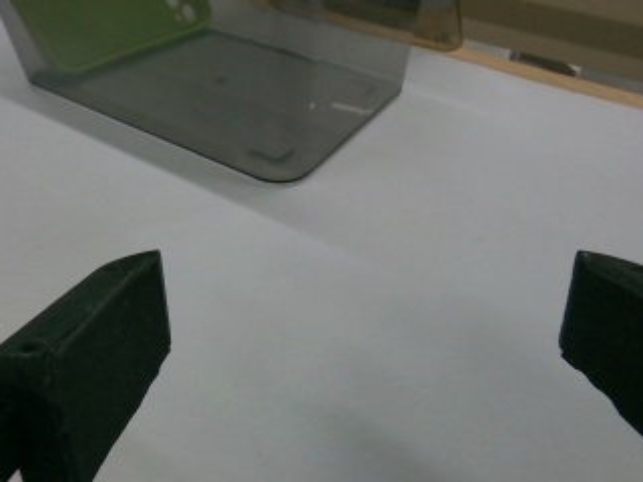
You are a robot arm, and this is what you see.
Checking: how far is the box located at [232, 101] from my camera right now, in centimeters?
Somewhere near 20.8 centimeters.
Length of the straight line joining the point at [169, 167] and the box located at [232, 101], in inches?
I get 2.2 inches.
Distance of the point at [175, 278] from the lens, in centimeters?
Estimated at 18.3 centimeters.
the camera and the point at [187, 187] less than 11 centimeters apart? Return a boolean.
False
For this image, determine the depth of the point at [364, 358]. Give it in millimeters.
161 millimeters.
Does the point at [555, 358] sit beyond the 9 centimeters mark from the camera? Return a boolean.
True
